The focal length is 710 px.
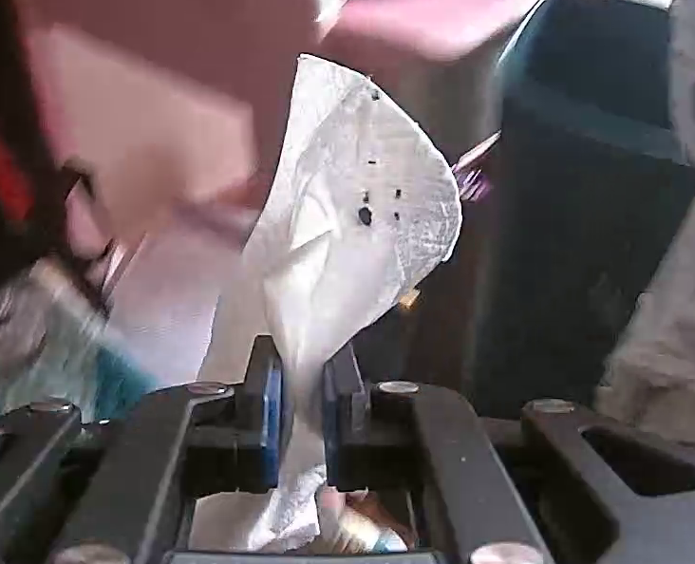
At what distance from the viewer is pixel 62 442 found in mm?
83

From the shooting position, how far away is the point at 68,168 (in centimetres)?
73.9

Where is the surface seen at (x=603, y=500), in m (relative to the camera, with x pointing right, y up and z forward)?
(0.027, -0.024, 0.071)

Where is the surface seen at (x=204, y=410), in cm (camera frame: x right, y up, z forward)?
(-2.0, -1.8, 9.7)

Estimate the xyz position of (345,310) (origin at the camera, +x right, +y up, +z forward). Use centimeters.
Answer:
(0.0, -0.5, 13.3)

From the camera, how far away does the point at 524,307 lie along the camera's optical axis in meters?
0.386

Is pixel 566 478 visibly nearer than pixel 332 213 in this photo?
Yes

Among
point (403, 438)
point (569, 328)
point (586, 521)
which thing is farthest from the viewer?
point (569, 328)

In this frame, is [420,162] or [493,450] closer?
[493,450]

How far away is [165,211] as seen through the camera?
1.012 meters

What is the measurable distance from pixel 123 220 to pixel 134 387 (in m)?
0.371

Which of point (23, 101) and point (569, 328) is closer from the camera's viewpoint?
point (569, 328)

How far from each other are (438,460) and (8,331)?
720 mm

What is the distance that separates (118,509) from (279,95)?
387 millimetres

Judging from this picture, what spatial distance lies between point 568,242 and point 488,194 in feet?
0.198

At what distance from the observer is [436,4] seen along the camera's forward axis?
417mm

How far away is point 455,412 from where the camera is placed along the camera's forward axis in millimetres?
95

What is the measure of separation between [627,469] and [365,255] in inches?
2.75

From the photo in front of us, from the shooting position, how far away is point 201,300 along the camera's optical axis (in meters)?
0.887

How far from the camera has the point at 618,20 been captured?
0.453 meters

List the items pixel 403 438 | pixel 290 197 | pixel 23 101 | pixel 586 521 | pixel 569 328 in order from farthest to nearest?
1. pixel 23 101
2. pixel 569 328
3. pixel 290 197
4. pixel 403 438
5. pixel 586 521

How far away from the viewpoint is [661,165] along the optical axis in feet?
0.945

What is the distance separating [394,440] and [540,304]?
296mm
